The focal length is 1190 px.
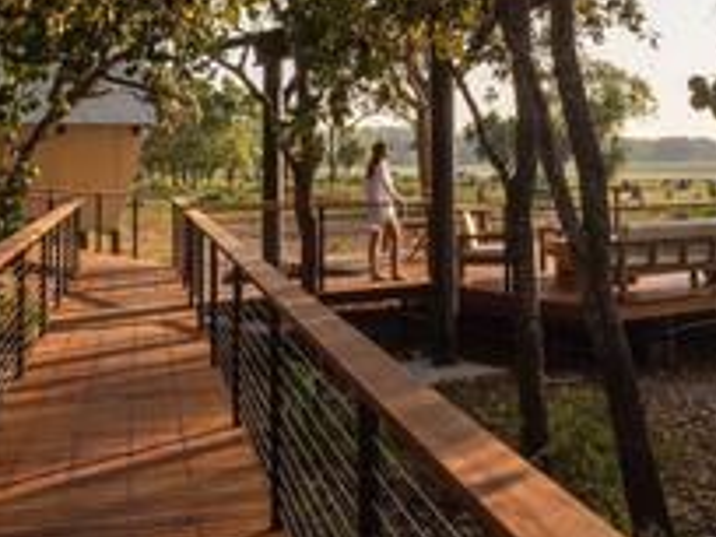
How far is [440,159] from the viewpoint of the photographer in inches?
535

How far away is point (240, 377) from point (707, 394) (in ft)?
23.4

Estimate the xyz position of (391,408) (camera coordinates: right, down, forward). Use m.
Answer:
(0.08, 0.32, 2.83)

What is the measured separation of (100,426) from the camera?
25.1 ft

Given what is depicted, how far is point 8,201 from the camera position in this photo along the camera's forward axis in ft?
44.0

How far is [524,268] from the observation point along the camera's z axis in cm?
1035

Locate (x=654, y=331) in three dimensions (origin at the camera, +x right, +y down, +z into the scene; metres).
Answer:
(3.75, 0.77, 14.95)

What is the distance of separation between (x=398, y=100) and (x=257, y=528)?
10.2 m

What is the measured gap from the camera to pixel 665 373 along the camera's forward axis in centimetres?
1448

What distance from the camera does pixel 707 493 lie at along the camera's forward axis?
9542 millimetres

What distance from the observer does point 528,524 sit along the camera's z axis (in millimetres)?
1905

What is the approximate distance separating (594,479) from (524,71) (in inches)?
129

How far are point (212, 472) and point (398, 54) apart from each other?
6.06 m

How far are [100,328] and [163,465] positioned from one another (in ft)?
18.2

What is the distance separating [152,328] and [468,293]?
4913 mm

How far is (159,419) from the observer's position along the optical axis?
784cm

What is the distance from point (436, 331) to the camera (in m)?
14.3

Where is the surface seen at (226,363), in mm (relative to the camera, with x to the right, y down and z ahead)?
(-1002, 709, 9391)
